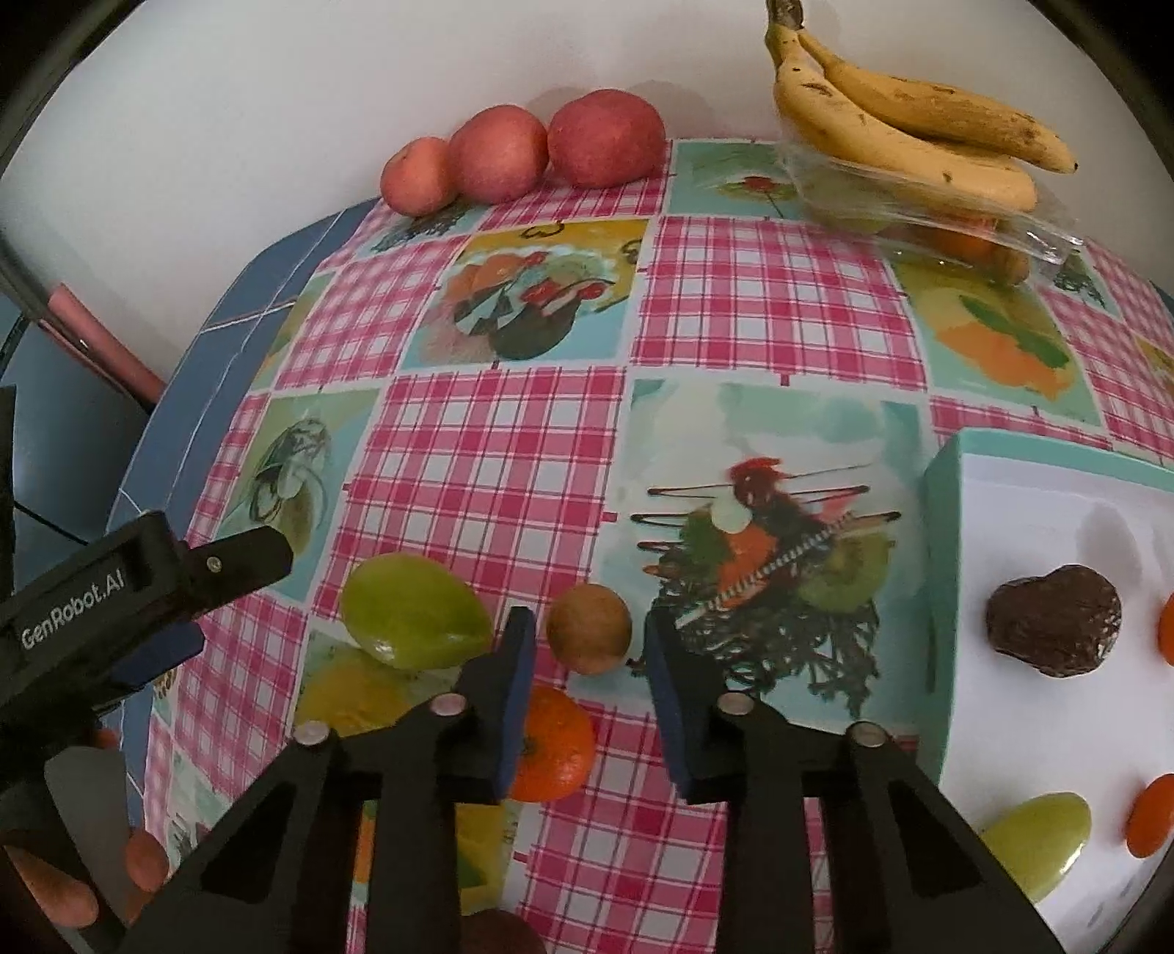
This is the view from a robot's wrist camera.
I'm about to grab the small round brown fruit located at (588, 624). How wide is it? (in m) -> approximately 0.025 m
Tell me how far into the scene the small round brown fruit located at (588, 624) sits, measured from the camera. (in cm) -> approximately 12.4 cm
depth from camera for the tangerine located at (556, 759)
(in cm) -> approximately 10.8 cm
